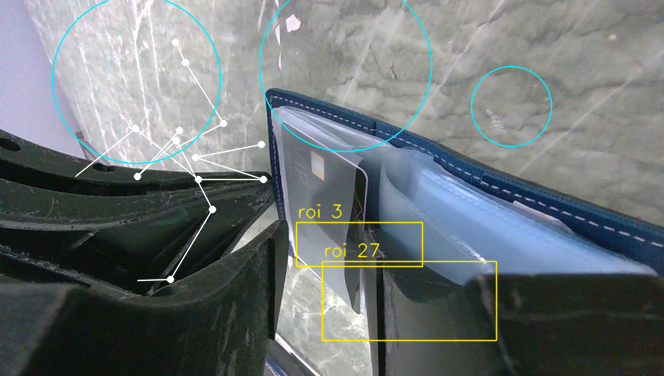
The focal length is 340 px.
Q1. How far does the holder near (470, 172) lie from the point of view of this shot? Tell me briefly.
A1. The holder near (470, 172) sits 10.6 cm from the camera.

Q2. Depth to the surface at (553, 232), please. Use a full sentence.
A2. The image puts the surface at (553, 232) at a depth of 9.1 cm.

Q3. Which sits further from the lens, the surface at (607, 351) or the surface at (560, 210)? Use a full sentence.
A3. Of the surface at (560, 210) and the surface at (607, 351), the camera is farther from the surface at (560, 210).

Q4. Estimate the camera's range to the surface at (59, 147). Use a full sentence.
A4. Seen from the camera, the surface at (59, 147) lies at a depth of 54.9 cm.

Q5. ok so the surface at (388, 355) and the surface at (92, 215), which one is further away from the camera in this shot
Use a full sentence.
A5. Given the surface at (388, 355) and the surface at (92, 215), the farther one from the lens is the surface at (92, 215).

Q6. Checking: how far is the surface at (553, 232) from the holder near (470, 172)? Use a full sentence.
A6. A straight line from the surface at (553, 232) to the holder near (470, 172) would be 2.8 cm long.

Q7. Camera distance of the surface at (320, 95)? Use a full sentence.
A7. The surface at (320, 95) appears at a camera distance of 14.1 cm.

